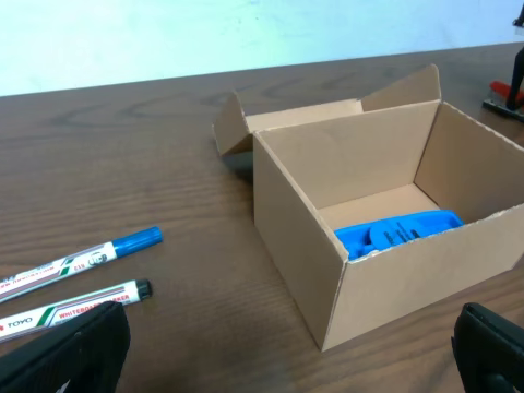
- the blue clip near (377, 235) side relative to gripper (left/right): right
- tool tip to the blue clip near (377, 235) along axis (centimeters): 17.5
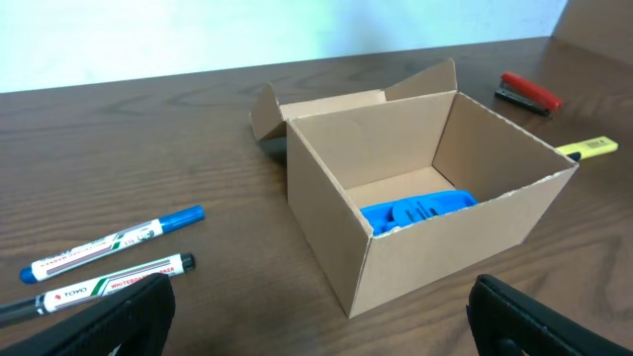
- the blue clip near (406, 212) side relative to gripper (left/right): right
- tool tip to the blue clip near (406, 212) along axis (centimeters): 17.6
